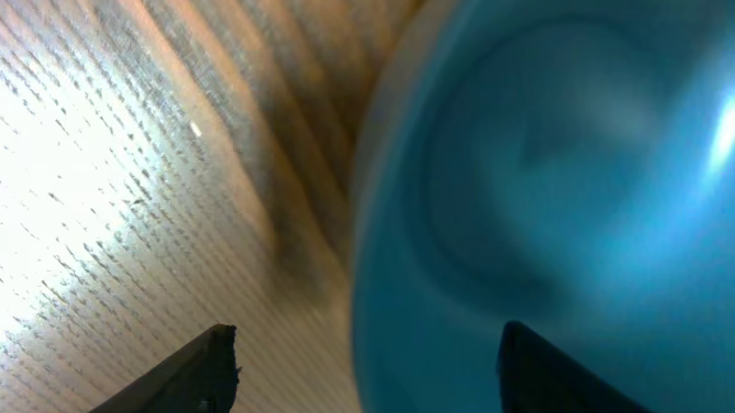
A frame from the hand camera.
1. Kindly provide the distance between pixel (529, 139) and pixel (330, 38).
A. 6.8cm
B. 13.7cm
A
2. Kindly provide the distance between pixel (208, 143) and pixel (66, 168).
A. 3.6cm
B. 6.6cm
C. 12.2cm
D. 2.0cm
A
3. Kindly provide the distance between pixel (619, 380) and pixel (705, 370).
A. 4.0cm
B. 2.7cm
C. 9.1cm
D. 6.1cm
B
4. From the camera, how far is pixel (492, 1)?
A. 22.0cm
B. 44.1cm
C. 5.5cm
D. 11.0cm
D
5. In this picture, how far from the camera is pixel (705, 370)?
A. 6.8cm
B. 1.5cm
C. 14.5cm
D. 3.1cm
C
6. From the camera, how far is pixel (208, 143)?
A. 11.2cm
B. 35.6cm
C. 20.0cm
A
